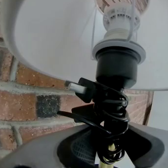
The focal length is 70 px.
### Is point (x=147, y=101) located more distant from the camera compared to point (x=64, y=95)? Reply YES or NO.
YES

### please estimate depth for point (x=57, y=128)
Point (x=57, y=128) sits 5.6 in from the camera.

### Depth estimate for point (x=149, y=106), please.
Seen from the camera, point (x=149, y=106) lies at a depth of 29.0 in.

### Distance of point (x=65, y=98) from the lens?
From the viewpoint of this photo, point (x=65, y=98) is 5.9 in away.

